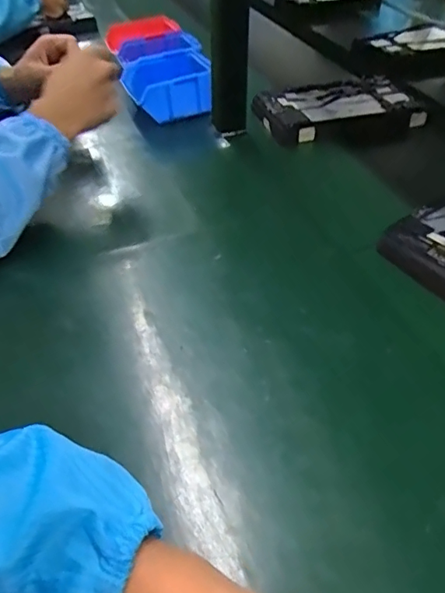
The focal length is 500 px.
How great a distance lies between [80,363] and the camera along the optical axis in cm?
45.0

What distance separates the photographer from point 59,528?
0.257 meters

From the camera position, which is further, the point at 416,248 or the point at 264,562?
the point at 416,248

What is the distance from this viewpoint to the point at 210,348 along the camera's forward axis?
47.0 cm

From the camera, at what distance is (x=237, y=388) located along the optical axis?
426 mm

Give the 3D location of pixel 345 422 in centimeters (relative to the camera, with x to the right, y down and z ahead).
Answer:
(9.7, 10.0, 39.4)

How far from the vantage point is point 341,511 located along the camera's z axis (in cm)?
34.4

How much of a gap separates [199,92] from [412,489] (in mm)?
676

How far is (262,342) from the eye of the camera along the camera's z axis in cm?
46.2

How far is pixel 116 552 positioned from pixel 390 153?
0.735m

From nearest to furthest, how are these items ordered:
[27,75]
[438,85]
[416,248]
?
[416,248], [27,75], [438,85]

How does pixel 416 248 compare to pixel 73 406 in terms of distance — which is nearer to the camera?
pixel 73 406

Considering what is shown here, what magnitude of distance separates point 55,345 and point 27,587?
238 millimetres

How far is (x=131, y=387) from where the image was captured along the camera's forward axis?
0.424 metres

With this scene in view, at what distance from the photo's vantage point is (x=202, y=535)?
33.3 centimetres

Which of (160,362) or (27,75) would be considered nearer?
(160,362)

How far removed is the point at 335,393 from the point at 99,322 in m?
0.230

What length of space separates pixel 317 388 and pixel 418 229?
0.235 metres

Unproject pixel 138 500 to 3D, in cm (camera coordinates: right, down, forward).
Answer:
(-4.8, 11.7, 28.6)

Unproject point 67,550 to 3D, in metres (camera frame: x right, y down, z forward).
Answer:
(-0.079, 0.130, 0.255)

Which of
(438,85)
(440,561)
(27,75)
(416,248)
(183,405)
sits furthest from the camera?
(438,85)

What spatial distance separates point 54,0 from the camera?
122.1 cm

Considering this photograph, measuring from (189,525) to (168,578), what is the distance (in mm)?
94
